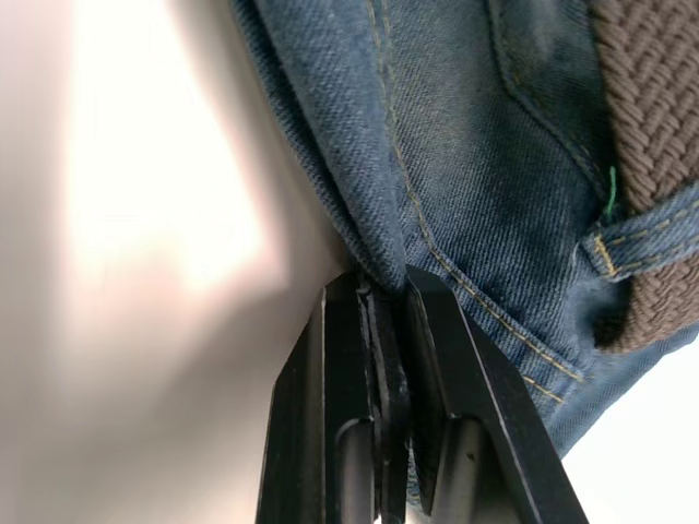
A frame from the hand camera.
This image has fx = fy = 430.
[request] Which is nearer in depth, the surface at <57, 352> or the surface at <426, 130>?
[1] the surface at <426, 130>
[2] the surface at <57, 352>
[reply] 2
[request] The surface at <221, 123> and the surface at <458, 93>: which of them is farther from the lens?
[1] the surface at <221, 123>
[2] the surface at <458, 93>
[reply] 2
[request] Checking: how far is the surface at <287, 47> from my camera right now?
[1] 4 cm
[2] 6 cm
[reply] 2
